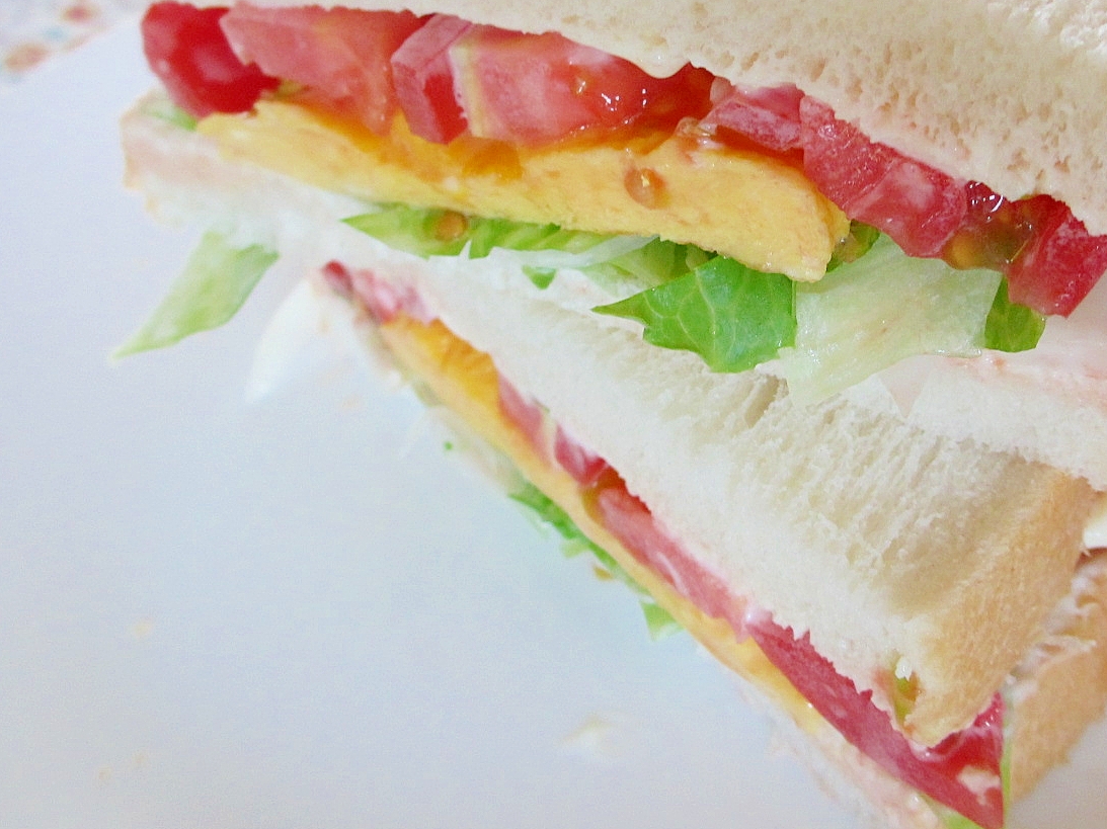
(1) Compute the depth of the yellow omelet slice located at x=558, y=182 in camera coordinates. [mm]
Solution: 182 millimetres
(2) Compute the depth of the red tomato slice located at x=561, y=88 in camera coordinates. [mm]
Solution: 178 millimetres
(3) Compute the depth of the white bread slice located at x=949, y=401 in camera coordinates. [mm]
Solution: 176 millimetres
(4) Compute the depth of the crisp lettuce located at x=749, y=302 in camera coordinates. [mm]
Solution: 175 millimetres
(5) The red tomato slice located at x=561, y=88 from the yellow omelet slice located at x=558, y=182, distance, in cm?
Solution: 1.0 centimetres
